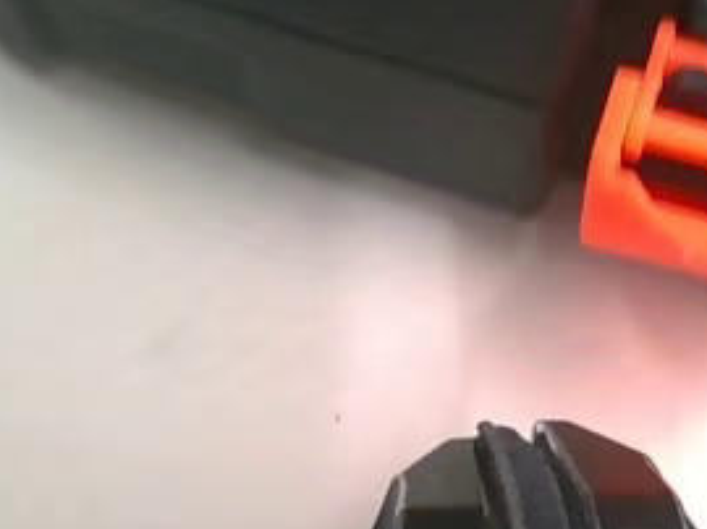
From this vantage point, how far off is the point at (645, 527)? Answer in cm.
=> 6.8
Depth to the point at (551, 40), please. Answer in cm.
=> 9.6
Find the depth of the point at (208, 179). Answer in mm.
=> 129
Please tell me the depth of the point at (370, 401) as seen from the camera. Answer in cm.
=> 11.3
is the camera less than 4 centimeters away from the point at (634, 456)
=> No.
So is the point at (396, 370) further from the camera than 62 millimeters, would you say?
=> Yes.
